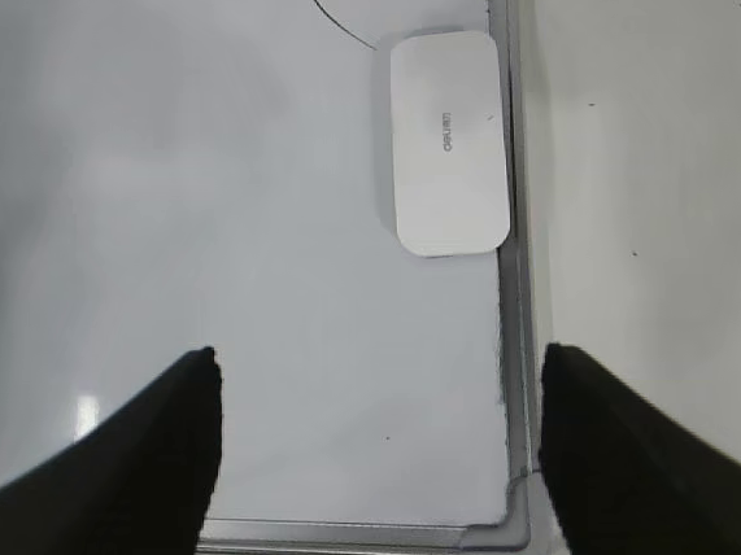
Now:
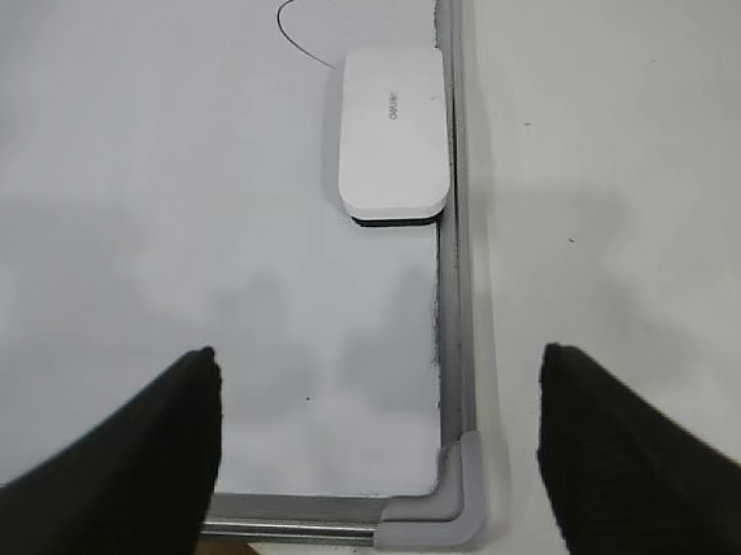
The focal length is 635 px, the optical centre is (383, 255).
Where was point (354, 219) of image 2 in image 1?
[414, 255]
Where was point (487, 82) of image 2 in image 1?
[547, 52]
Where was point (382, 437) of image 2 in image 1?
[457, 473]
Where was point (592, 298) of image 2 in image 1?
[651, 323]
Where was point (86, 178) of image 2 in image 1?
[151, 213]
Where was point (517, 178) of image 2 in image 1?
[579, 183]
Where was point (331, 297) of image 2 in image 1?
[400, 337]
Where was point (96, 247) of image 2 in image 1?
[178, 291]
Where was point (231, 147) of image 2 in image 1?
[283, 166]
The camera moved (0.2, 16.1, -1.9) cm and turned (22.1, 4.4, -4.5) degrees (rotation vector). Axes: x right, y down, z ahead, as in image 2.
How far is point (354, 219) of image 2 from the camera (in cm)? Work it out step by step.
In image 1: (414, 255)
Lens distortion: small
Without the rotation = (414, 255) rotated by (-22.1, -4.4, 4.5) degrees = (355, 513)
Parallax in y = 513 - 219 = 294 px
Pixels from centre = 513 - 255 = 258 px
Depth = (focal length × move down - pixels from centre × move ahead) / parallax = (635 × 16.1 - 258 × (-1.9)) / 294 = (10223.5 - (-490.2)) / 294 = 10713.7 / 294 = 36.4 cm
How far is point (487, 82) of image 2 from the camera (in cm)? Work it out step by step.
In image 1: (547, 52)
Lens distortion: small
Without the rotation = (547, 52) rotated by (-22.1, -4.4, 4.5) degrees = (495, 315)
Parallax in y = 315 - 82 = 233 px
Pixels from centre = 315 - 255 = 60 px
Depth = (focal length × move down - pixels from centre × move ahead) / parallax = (635 × 16.1 - 60 × (-1.9)) / 233 = (10223.5 - (-114)) / 233 = 10337.5 / 233 = 44.4 cm
